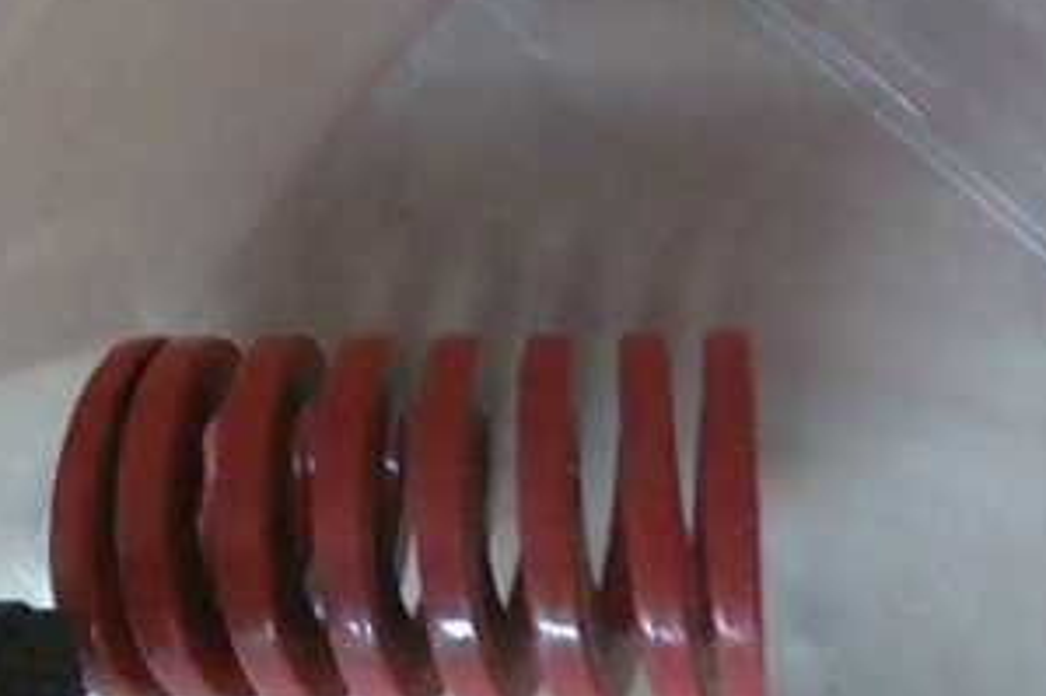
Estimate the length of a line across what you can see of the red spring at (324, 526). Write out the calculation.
True size ≈ 5.2 cm
Endpoints: (54, 526), (757, 526)
Size in pixels = 757 - 54 = 703 px
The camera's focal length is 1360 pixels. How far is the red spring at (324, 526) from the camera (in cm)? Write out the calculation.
Depth = focal length * true size / size in pixels = 1360 * 5.2 / 703 = 10.1 cm
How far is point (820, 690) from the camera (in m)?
0.13
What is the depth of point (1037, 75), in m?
0.12
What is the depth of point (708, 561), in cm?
9.7
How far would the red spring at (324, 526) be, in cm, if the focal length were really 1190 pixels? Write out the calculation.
Depth = focal length * true size / size in pixels = 1190 * 5.2 / 703 = 8.8 cm
